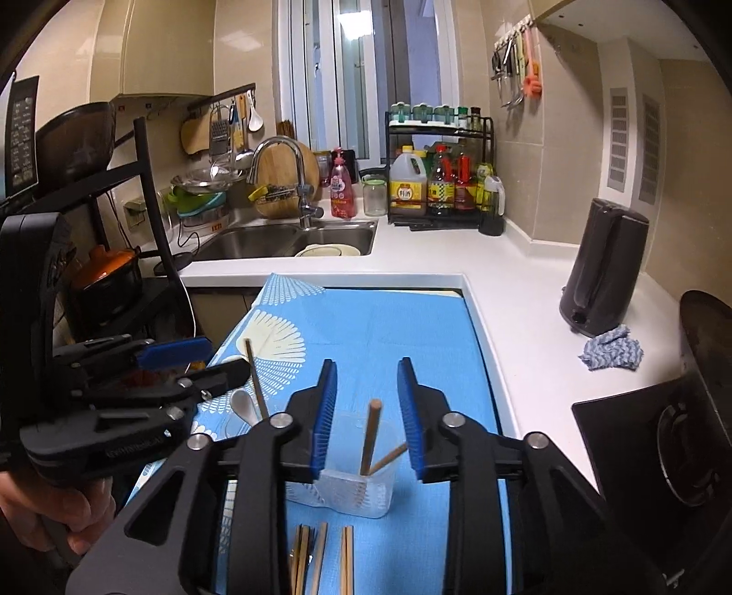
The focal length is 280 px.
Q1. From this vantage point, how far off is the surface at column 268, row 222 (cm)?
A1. about 113.6 cm

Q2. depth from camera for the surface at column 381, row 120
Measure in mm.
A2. about 1017 mm

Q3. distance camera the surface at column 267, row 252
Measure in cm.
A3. about 94.9 cm

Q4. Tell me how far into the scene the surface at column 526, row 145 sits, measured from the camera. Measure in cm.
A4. about 61.9 cm

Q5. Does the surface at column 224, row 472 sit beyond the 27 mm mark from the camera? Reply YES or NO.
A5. YES

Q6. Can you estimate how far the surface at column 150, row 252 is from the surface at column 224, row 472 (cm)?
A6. about 87.4 cm

